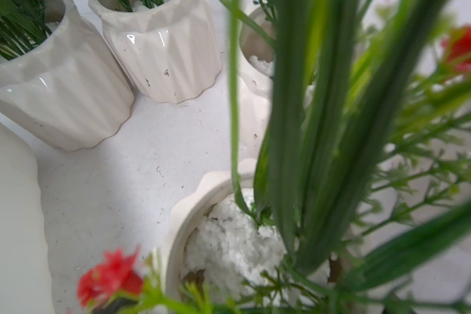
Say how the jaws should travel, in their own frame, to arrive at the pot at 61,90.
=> left: 135 mm; up: 55 mm; forward: 107 mm
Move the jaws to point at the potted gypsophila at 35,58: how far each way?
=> left: 137 mm; up: 76 mm
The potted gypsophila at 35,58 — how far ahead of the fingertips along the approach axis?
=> roughly 97 mm
